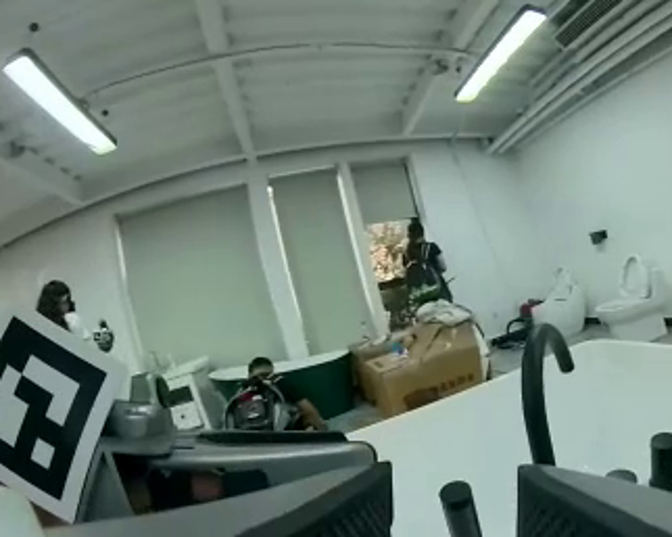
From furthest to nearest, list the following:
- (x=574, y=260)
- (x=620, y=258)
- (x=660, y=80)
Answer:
(x=574, y=260), (x=620, y=258), (x=660, y=80)

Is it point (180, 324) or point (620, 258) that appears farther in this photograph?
point (180, 324)

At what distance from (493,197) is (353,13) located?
148.30 inches

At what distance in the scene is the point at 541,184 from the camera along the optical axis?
4.611m

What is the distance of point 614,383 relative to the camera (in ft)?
3.323

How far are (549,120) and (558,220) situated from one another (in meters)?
1.688

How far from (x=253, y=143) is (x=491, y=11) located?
11.799 feet

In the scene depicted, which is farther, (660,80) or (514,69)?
(514,69)

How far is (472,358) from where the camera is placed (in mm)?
2763

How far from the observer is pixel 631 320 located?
247.3cm

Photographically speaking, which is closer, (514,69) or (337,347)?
(514,69)

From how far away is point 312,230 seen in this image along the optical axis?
5.179 meters

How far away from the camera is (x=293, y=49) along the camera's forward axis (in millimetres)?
2934

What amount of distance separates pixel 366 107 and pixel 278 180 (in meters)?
1.774

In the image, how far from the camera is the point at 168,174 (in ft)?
15.516

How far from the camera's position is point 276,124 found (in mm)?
4578

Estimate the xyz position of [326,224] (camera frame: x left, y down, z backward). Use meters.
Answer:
(0.159, -0.697, -5.197)

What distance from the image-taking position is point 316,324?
16.496 feet

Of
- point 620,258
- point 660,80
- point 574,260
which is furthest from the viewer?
point 574,260

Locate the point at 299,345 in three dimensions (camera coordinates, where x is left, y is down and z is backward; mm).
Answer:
(578, 1152, -4869)

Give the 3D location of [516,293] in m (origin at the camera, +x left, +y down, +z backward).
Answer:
(-3.107, 0.414, -4.882)

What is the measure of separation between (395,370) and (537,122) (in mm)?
4288

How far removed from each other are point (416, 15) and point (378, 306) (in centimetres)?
396.9
